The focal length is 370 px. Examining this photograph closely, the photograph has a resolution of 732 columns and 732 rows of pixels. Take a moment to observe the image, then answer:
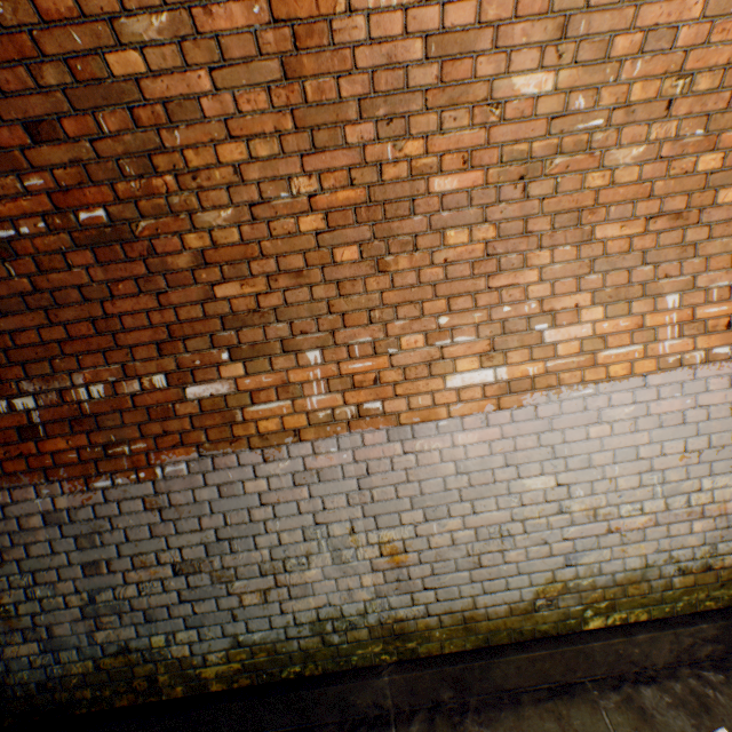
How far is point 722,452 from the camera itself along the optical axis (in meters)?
2.35

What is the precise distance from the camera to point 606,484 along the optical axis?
7.71ft

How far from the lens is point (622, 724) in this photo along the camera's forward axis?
2135mm

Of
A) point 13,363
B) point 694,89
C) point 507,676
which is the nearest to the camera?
point 694,89

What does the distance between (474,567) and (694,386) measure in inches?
71.1

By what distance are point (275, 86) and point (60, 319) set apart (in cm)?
171

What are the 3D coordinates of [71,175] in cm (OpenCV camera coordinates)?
(-141, -91, 176)

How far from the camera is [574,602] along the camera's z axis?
242cm

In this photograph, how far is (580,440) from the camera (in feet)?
7.59

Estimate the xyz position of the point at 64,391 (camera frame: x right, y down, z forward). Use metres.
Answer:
(-1.79, 0.15, 2.17)

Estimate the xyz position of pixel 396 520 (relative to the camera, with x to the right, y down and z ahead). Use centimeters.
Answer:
(19, 99, 234)

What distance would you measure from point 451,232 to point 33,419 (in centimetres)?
269

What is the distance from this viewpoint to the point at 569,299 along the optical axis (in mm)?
2184

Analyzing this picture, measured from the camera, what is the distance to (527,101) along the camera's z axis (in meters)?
1.77

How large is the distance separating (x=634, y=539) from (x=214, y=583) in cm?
274

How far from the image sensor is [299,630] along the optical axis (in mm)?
2391

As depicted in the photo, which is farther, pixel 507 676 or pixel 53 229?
pixel 507 676

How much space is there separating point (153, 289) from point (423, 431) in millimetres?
1773

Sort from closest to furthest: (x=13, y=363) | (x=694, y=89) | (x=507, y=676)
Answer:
(x=694, y=89) → (x=13, y=363) → (x=507, y=676)

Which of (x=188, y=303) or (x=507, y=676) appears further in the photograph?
(x=507, y=676)

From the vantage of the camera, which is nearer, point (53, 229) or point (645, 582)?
point (53, 229)

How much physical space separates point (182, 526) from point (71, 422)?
92 cm

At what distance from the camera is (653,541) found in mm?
2395
